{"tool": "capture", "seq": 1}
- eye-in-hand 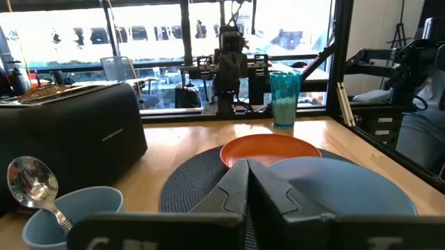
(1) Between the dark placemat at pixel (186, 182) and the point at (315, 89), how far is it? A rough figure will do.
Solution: approximately 0.77 m
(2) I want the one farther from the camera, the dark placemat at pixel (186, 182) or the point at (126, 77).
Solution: the point at (126, 77)
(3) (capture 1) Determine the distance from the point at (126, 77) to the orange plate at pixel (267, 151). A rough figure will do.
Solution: approximately 3.11 m
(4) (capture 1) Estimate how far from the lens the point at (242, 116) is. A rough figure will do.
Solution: approximately 0.76 m
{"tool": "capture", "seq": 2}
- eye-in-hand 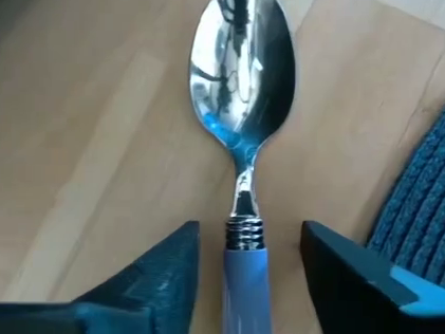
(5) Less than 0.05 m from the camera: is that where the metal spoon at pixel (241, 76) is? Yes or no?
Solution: no
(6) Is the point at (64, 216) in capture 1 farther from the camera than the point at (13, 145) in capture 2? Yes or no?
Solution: yes
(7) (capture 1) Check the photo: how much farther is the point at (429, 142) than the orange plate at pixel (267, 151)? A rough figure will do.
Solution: approximately 0.20 m
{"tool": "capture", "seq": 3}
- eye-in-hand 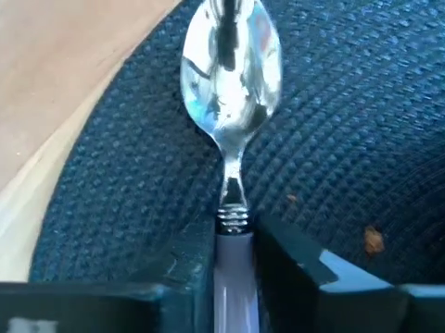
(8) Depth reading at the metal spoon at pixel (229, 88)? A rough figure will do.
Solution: approximately 0.10 m
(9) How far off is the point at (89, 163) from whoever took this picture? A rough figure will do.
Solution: approximately 0.11 m
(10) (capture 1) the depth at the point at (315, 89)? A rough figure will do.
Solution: approximately 0.96 m
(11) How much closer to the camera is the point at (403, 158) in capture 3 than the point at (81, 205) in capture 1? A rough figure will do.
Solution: 0.13 m
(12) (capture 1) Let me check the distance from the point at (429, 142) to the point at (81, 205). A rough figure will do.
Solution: approximately 0.94 m
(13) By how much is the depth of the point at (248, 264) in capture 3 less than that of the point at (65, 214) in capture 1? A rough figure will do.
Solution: 0.12 m
